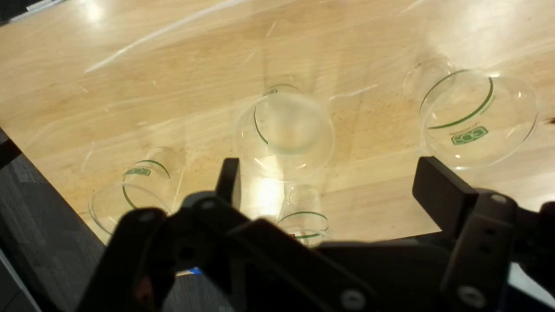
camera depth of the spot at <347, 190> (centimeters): 46.1
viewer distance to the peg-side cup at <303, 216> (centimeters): 42.3
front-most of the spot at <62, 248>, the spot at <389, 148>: spot at <389, 148>
